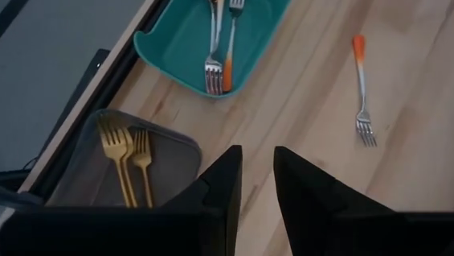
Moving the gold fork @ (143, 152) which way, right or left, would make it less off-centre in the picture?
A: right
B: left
A
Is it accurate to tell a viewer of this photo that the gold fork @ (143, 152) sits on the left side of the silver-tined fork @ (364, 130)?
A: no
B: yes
B
